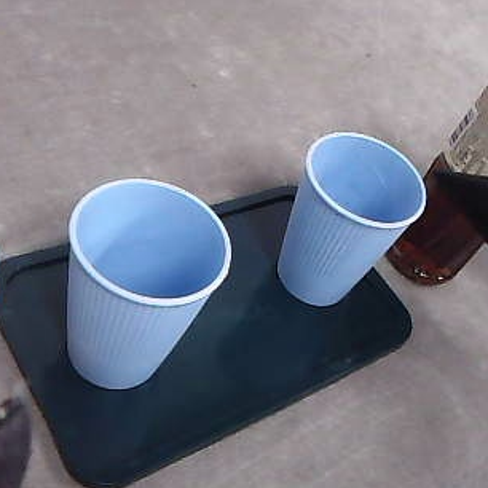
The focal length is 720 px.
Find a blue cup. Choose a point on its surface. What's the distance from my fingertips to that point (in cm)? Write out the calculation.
Where the fingertips would meet: at (304, 414), depth ≈ 12.3 cm
Blue cup: at (150, 247), depth ≈ 42.4 cm
Forward = object depth − fingertip depth = 42.4 − 12.3 = 30.1 cm
Right of the fingertips ≈ -8.8 cm
Down from the fingertips ≈ -2.5 cm
Total distance = √(forward² + right² + down²) = √(30.1² + (-8.8)² + (-2.5)²) = 31.5 cm
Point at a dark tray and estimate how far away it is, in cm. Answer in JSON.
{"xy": [260, 350], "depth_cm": 48.8}
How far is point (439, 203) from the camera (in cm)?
53.6
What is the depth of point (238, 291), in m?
0.515
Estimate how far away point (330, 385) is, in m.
0.494
